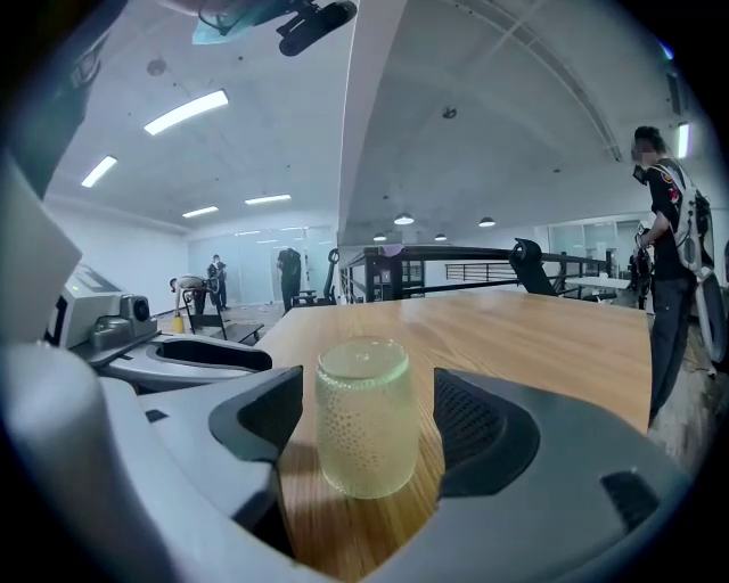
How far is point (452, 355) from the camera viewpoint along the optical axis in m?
0.259

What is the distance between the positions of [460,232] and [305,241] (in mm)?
5908

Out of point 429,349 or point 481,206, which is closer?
point 429,349

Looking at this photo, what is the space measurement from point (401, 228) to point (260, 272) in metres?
5.307

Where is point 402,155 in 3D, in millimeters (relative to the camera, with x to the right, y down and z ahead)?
(787, -2816, 3082)

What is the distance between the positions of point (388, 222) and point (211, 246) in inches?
253.36

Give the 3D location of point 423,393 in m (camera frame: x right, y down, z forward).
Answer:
(0.069, 0.126, 0.181)

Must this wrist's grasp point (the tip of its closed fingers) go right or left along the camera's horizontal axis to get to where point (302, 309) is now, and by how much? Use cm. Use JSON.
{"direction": "left", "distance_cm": 26.6}

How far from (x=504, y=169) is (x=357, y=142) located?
4.071 m

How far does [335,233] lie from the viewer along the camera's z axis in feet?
17.850

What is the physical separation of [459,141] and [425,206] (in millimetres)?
2813

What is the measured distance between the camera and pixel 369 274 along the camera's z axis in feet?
2.940

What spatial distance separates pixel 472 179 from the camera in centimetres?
368.8

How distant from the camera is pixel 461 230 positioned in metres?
6.148

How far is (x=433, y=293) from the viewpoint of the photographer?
1.041m

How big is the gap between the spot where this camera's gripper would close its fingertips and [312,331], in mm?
353

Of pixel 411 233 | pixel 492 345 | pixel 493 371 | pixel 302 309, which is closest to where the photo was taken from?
pixel 493 371

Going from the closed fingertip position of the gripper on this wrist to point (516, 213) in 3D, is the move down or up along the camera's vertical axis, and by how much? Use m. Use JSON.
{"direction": "up", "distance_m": 2.430}

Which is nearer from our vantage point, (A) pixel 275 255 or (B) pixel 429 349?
(B) pixel 429 349

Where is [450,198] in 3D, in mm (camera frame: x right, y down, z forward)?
(2692, -2831, 4776)

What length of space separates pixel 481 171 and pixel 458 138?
4.615ft

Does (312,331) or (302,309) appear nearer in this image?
(312,331)

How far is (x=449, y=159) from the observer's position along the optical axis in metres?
3.096

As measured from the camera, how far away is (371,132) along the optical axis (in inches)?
96.67

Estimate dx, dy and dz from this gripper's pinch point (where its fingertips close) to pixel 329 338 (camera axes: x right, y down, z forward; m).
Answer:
(-0.074, 0.062, 0.268)

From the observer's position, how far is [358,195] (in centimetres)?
449.2

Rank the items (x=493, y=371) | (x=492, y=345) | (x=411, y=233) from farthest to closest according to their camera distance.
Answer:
(x=411, y=233) → (x=492, y=345) → (x=493, y=371)
